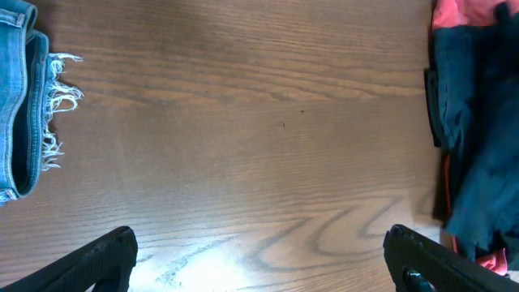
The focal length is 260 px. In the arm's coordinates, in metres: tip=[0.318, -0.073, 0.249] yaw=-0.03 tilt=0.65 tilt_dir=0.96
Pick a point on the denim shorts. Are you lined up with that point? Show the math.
Denim shorts: pixel (33, 92)
Going straight down, the gripper lands at: (181, 186)
Error right in the picture ≈ -0.148 m
Error up in the picture ≈ 0.098 m
Picture right, in the arm's axes = (cos(yaw), sin(yaw)) = (cos(-0.03), sin(-0.03)) = (1.000, -0.030)
Picture up, in the arm's axes = (-sin(yaw), cos(yaw)) = (0.030, 1.000)
Move = error right × picture right + error up × picture up = -0.148 × (1.000, -0.030) + 0.098 × (0.030, 1.000) = (-0.145, 0.102) m
Goal = tip + move = (0.318, -0.073) + (-0.145, 0.102) = (0.173, 0.029) m
Length of the move = √((-0.145)² + 0.102²) = 0.177 m
Lined up (within 0.02 m)? 0.177 ≥ 0.02, so no
